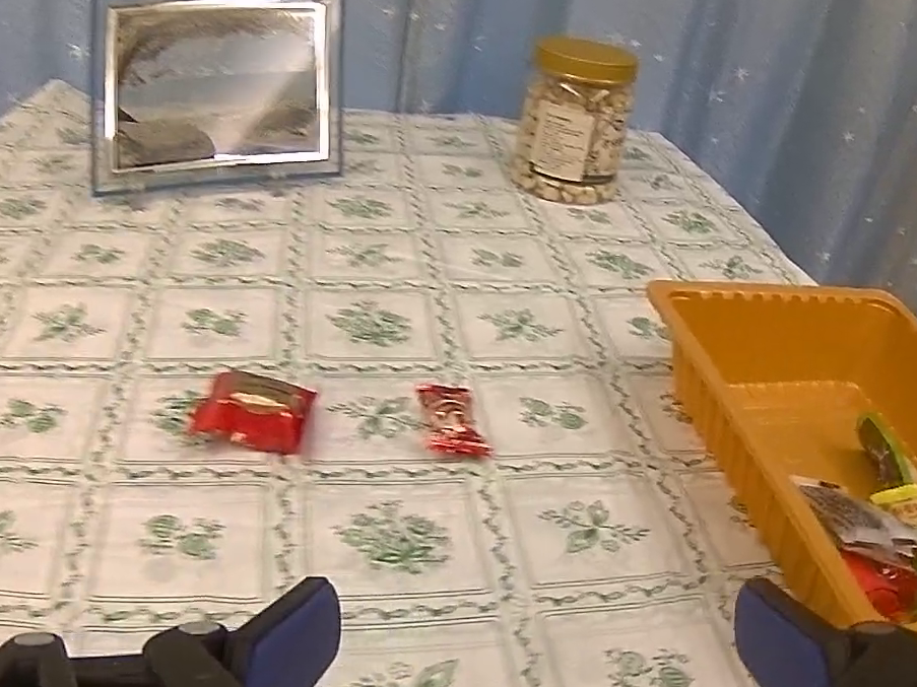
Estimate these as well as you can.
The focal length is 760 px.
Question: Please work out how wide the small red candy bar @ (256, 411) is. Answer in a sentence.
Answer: The width across the small red candy bar @ (256, 411) works out to 37mm.

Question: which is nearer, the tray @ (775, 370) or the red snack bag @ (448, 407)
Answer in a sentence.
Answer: Between the red snack bag @ (448, 407) and the tray @ (775, 370), the nearer to the camera turns out to be the red snack bag.

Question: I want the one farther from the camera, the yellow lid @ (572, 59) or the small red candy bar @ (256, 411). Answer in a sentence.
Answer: Comparing the small red candy bar @ (256, 411) and the yellow lid @ (572, 59), the more distant object is the yellow lid.

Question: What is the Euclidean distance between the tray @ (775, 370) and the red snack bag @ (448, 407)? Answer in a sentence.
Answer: From the tray @ (775, 370) to the red snack bag @ (448, 407) it is 236mm.

